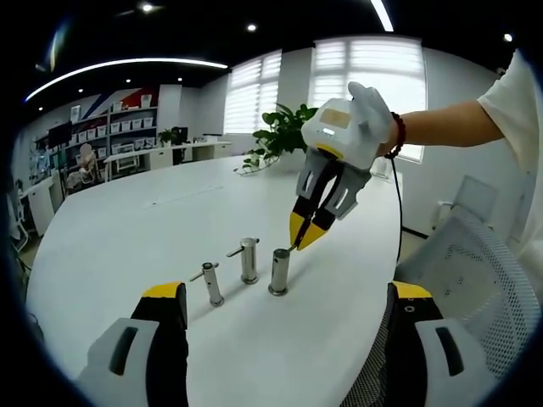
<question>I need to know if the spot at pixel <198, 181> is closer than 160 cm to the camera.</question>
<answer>Yes</answer>
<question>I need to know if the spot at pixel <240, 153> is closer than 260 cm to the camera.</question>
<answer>No</answer>
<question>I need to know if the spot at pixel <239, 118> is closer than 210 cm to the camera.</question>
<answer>No</answer>
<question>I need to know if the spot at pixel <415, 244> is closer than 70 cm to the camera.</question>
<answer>No</answer>
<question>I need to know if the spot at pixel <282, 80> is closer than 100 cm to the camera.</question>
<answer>No</answer>
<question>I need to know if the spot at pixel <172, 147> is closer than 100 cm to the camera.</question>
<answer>No</answer>
